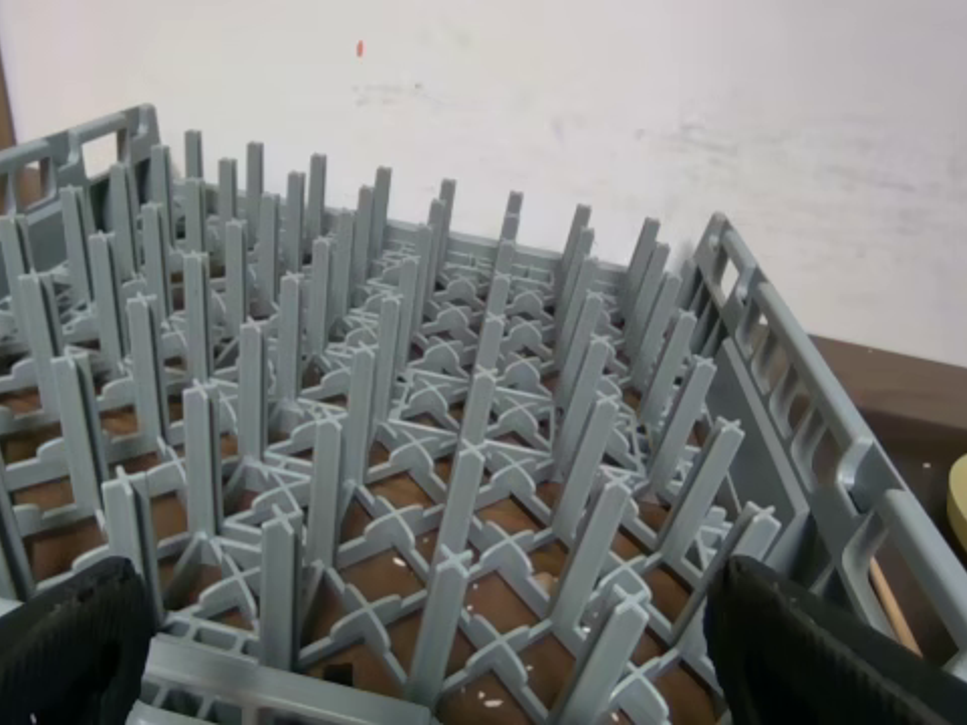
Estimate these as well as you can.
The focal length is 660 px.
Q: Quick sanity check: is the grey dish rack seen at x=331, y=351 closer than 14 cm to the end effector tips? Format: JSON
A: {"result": false}
